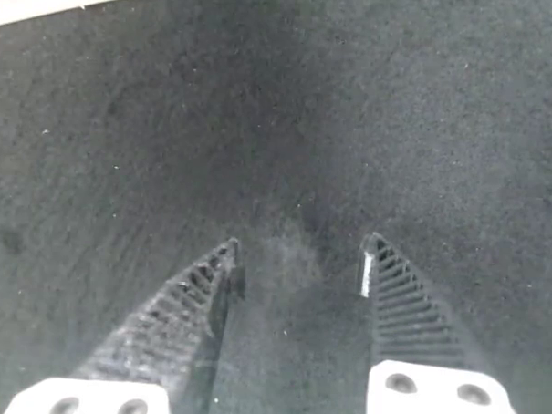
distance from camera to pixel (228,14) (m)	0.17
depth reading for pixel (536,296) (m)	0.15
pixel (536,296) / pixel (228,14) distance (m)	0.16
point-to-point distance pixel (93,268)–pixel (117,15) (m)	0.10
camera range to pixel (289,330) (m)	0.16
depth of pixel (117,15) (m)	0.17
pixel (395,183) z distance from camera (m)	0.16
